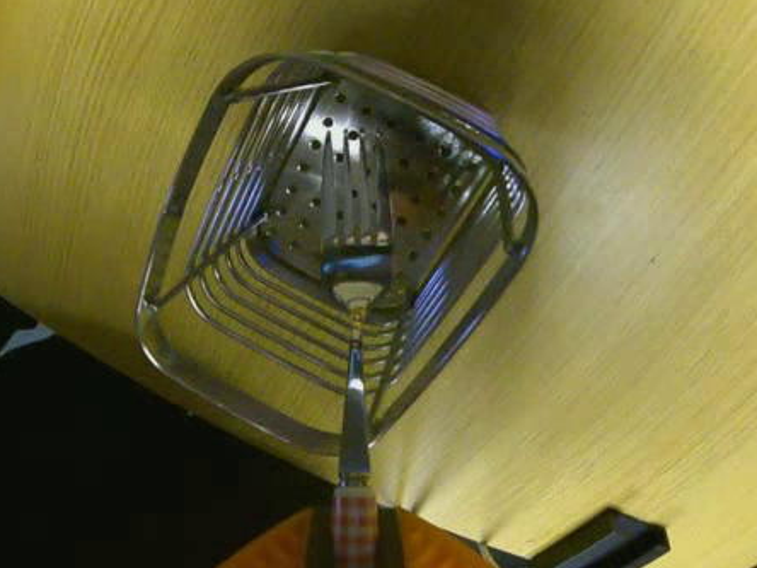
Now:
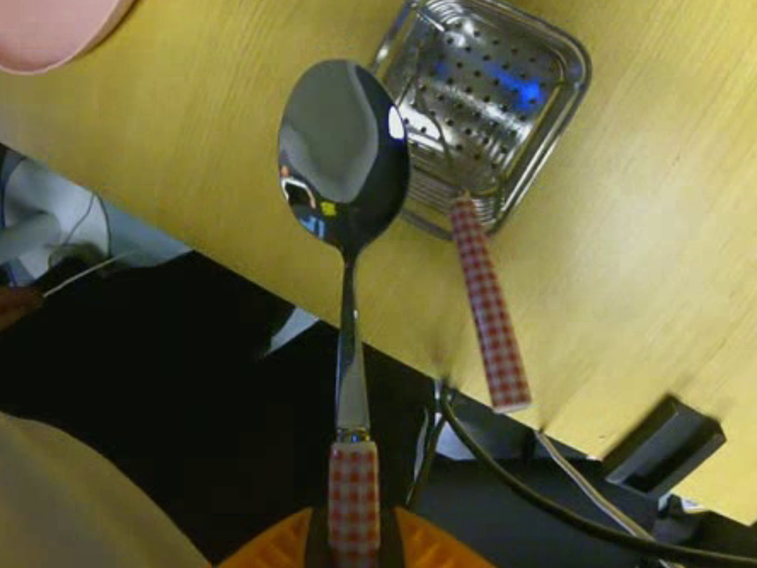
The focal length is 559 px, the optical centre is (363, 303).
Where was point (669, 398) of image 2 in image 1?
[609, 509]
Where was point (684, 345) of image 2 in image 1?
[632, 462]
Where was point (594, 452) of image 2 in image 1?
[522, 552]
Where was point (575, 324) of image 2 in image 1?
[501, 443]
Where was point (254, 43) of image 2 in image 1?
[93, 88]
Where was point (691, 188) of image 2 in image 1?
[666, 294]
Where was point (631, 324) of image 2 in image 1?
[570, 443]
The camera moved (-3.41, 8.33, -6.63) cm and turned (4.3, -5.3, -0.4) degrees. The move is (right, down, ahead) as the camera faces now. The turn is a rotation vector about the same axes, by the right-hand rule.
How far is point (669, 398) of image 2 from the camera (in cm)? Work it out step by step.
Match in image 1: (609, 509)
Lens distortion: too large to triangulate
Depth ≈ 31.2 cm
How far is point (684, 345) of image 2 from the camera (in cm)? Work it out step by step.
Match in image 1: (632, 462)
Lens distortion: too large to triangulate
Depth ≈ 29.6 cm
